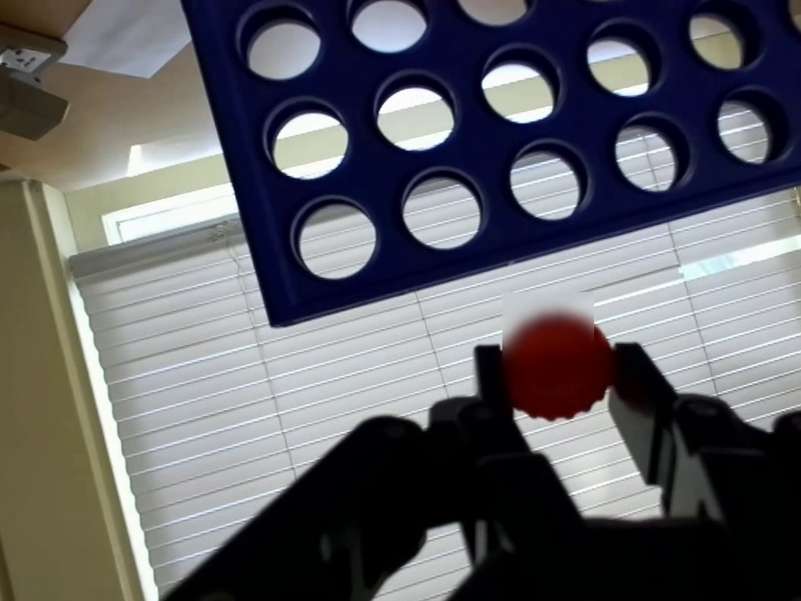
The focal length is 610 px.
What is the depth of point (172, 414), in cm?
69.4
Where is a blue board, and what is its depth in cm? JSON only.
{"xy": [479, 150], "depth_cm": 19.0}
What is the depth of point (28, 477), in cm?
65.8
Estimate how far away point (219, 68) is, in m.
0.186
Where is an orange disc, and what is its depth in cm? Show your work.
Location: (557, 366)
Edges: (503, 365), (613, 365)
Apparent size = 613 - 503 = 110 px
Actual size ≈ 2.9 cm
Depth = focal length × actual size / apparent size = 610 × 2.9 / 110 = 16.1 cm
